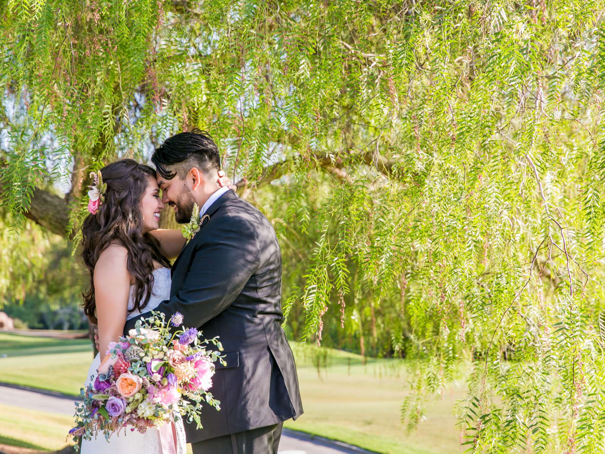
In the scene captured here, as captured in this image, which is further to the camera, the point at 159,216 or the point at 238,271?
the point at 159,216

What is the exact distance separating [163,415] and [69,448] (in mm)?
4745

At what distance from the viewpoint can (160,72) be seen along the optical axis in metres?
3.01

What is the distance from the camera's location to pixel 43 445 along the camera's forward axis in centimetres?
739

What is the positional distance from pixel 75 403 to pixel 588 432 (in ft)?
6.09

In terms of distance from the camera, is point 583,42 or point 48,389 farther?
point 48,389

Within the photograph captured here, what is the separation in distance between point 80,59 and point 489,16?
1.95 m

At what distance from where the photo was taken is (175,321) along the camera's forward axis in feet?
7.00

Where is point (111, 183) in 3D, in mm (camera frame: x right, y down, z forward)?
(-860, -195, 2746)

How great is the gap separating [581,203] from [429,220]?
0.60m

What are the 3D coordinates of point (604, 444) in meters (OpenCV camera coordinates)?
(1.14, 0.82, 2.32)

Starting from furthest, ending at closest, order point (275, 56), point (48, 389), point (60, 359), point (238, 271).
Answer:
point (60, 359) → point (48, 389) → point (275, 56) → point (238, 271)

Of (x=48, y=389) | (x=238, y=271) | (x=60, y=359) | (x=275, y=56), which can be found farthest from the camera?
(x=60, y=359)

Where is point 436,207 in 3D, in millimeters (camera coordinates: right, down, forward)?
(549, -80, 2490)

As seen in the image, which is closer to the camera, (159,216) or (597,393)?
(597,393)

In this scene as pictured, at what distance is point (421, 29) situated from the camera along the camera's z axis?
255 cm

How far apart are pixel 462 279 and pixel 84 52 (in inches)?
79.6

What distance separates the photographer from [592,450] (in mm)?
2252

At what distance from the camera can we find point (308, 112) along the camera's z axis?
263 cm

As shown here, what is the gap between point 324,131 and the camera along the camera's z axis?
9.56 feet

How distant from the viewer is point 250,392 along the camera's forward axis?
234 centimetres

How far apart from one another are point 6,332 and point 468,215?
31.8 m

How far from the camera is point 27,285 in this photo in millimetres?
10368
